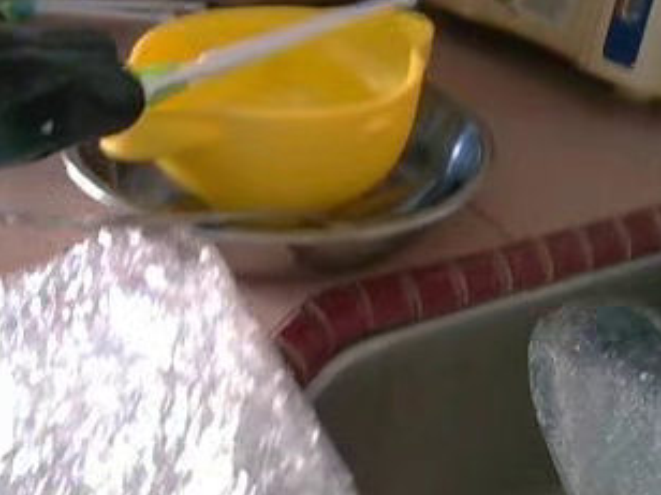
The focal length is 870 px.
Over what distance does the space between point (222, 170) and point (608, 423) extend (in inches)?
8.50

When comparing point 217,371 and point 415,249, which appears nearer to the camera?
point 217,371

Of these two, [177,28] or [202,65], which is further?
[177,28]

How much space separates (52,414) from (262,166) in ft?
0.386

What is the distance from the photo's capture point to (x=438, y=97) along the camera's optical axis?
36.2 centimetres

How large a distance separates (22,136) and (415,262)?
15.7 centimetres

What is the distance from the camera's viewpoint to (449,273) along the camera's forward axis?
1.033 ft

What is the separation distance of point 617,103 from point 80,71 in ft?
1.004

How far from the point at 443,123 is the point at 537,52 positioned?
16.7 centimetres

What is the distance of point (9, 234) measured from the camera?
0.316 meters

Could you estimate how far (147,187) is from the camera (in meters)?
0.308

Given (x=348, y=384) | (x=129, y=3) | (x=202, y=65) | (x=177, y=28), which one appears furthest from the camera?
(x=129, y=3)

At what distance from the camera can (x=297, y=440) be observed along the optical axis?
189 mm

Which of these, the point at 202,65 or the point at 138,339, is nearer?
the point at 138,339

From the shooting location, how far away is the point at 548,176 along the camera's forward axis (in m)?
0.378

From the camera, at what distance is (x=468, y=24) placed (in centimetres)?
53.3

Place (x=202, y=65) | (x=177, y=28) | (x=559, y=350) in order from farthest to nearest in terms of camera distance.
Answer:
(x=177, y=28) → (x=202, y=65) → (x=559, y=350)

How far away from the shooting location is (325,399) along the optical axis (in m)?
0.292

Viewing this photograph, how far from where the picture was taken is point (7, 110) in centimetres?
19.9

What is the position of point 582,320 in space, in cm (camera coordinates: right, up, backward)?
(2.6, -0.8, -9.5)

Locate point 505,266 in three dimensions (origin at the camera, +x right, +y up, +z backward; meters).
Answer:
(0.063, -0.007, -0.327)

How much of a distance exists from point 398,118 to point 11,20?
1.021 feet

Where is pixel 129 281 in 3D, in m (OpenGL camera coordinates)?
(-0.057, -0.010, -0.240)
